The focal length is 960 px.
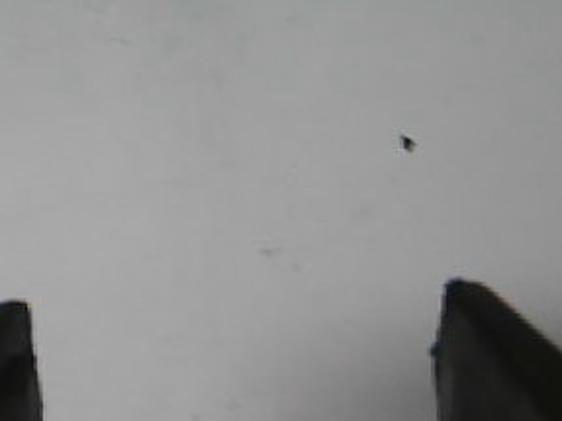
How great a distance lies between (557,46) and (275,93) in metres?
0.097

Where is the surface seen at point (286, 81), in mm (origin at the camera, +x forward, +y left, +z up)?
(328, -2, 44)

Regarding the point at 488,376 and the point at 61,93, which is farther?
the point at 61,93

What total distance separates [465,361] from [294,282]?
0.695ft

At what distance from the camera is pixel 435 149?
0.323 meters

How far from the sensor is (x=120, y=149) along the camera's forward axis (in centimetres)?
32.5

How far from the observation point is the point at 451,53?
0.329m

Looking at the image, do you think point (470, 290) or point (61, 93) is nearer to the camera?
point (470, 290)

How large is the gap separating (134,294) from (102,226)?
0.082ft

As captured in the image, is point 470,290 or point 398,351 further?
point 398,351

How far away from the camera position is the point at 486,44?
0.330 metres

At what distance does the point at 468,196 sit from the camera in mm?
321

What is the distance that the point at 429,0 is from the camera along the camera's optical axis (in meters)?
0.333

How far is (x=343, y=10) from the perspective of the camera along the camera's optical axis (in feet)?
1.091

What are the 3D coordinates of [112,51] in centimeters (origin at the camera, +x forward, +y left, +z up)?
(33.1, 5.9, 5.5)

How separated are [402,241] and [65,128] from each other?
11.9 centimetres

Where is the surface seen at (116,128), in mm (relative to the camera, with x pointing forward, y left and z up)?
(326, 56, 28)

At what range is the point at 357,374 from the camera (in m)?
0.312

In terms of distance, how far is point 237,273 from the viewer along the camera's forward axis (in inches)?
12.49

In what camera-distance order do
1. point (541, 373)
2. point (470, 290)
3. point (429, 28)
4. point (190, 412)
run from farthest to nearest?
point (429, 28) → point (190, 412) → point (470, 290) → point (541, 373)

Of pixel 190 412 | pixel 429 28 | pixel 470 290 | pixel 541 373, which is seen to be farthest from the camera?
pixel 429 28

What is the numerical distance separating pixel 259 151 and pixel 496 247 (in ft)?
0.271

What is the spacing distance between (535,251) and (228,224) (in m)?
0.099
